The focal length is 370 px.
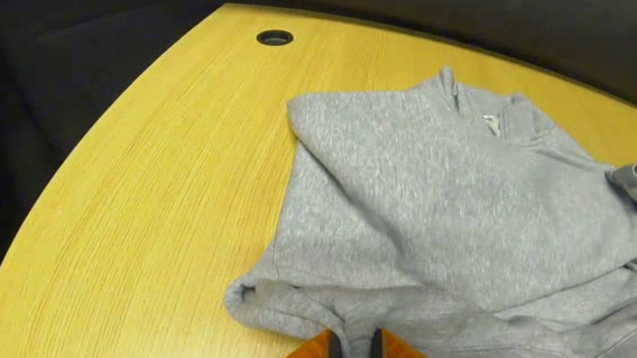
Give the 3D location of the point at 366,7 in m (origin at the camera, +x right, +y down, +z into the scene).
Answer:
(0.067, -0.303, 0.496)

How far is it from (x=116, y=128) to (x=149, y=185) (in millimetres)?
108

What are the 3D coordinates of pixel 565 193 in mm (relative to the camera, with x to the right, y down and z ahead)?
(237, 15, 287)

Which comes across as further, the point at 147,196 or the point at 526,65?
the point at 526,65

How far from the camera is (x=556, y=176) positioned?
301mm

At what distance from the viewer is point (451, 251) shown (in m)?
0.24

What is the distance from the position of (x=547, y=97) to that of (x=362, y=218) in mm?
446

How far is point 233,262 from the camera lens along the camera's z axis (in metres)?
0.26

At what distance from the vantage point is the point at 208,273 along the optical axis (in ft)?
0.83

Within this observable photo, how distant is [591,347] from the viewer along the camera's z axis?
17.1 cm

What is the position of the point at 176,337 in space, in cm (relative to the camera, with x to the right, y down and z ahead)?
(-10.3, 12.4, 21.6)

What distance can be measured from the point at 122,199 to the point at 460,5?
20.37 inches

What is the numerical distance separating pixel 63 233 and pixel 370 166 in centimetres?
27.6

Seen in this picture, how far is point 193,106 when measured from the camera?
38.1 centimetres

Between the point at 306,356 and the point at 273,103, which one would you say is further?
the point at 273,103

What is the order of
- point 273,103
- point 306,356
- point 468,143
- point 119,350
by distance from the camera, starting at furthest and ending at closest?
point 273,103
point 468,143
point 119,350
point 306,356

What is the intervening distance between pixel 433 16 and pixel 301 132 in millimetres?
348

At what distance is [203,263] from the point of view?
0.848 feet

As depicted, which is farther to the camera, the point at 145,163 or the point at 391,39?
the point at 391,39

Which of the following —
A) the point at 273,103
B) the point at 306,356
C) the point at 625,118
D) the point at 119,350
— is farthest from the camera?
the point at 625,118

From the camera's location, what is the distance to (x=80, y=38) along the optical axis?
44.5 centimetres

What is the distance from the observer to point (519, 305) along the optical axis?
0.23 meters

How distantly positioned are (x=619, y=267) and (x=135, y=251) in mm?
430
